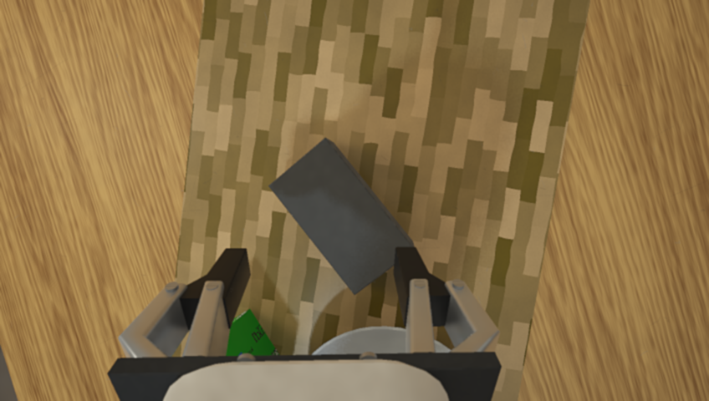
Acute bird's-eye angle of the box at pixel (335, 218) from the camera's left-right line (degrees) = 51 deg
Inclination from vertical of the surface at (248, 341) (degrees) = 0 deg
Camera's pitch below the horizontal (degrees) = 82 deg
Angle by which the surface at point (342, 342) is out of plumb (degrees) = 39 deg
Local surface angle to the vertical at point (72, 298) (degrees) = 90 deg
